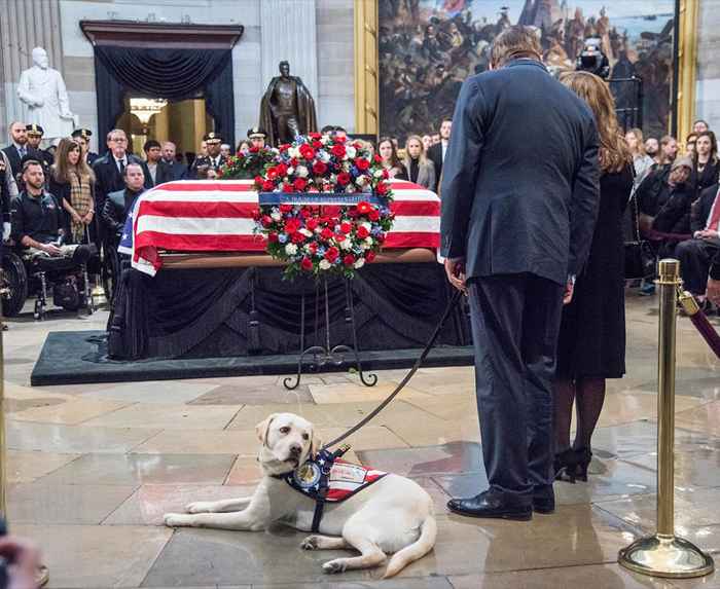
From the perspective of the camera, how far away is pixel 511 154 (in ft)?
12.6

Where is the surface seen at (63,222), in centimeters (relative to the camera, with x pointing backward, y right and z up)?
(-1144, -357, 87)

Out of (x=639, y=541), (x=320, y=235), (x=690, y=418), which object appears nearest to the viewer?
(x=639, y=541)

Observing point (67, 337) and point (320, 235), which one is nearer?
point (320, 235)

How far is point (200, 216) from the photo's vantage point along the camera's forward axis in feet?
25.6

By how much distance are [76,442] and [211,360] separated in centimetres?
238

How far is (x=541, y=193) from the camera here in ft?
12.6

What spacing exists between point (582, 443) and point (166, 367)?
389cm

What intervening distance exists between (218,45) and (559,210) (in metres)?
15.3

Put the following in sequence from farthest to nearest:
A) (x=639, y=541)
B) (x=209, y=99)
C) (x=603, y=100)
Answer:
(x=209, y=99) > (x=603, y=100) > (x=639, y=541)

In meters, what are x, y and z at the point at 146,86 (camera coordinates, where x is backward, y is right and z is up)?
(-17.80, -3.99, 3.89)

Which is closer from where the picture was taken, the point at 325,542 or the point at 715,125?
the point at 325,542

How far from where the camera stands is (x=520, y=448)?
3906 millimetres

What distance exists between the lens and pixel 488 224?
12.7 ft

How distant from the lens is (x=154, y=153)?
1294 cm

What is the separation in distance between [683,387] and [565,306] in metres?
2.84

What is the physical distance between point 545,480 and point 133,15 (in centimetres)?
1574

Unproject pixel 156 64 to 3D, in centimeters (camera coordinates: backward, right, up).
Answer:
(-1770, -378, 429)

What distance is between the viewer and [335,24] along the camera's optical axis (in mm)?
18672

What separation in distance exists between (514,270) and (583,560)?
1.14 meters

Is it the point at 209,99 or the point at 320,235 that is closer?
the point at 320,235

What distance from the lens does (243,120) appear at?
18.4 m

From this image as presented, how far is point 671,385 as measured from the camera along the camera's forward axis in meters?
3.50
